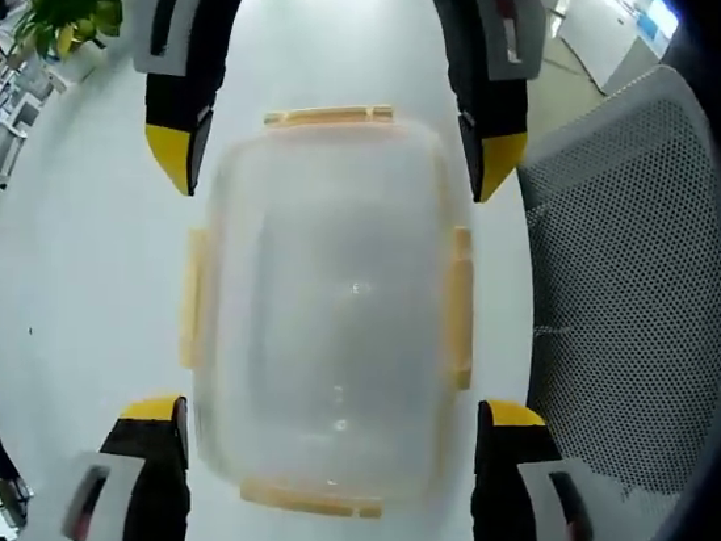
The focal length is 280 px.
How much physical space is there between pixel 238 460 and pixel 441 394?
157 mm

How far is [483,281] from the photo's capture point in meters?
0.18

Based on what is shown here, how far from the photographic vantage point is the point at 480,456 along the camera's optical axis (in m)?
0.07

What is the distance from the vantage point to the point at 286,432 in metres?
0.16

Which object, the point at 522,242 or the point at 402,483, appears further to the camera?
the point at 522,242

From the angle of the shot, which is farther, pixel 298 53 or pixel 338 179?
pixel 298 53

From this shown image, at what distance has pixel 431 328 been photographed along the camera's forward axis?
0.17 meters

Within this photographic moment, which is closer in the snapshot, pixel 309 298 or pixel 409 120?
pixel 309 298

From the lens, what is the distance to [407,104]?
20.6 centimetres

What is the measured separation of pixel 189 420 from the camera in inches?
6.50

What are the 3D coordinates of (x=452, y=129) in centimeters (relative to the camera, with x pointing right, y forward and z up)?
(7.8, 20.0, 11.6)

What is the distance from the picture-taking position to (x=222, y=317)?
0.18 m

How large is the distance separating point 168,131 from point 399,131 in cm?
17.2

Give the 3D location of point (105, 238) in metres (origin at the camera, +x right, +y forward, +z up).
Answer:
(-0.268, 0.200, 0.036)

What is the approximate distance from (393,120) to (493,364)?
199 millimetres

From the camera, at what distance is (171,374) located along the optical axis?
0.17 m

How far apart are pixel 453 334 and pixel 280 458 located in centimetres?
14.9
